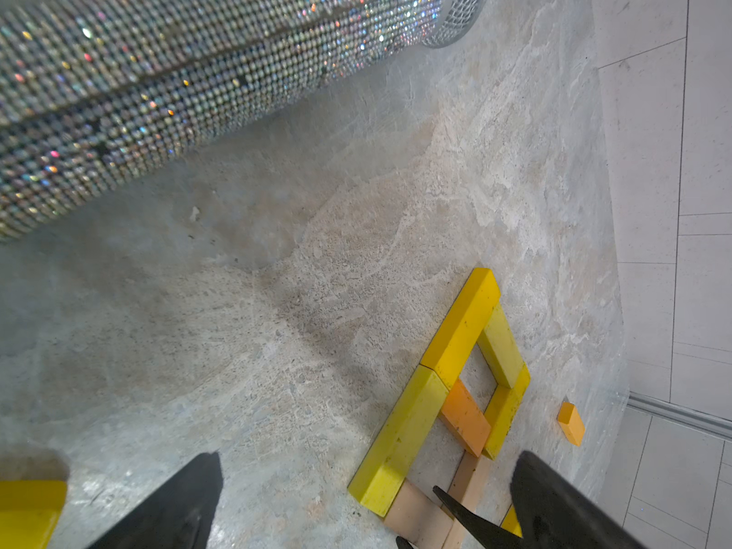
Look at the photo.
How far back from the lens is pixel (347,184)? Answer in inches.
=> 6.4 in
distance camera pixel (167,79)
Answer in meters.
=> 0.079 m
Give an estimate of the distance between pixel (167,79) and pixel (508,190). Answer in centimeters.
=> 25.9 cm
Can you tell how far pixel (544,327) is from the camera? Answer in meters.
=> 0.356 m
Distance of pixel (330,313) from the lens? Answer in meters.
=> 0.163 m
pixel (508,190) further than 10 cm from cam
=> Yes
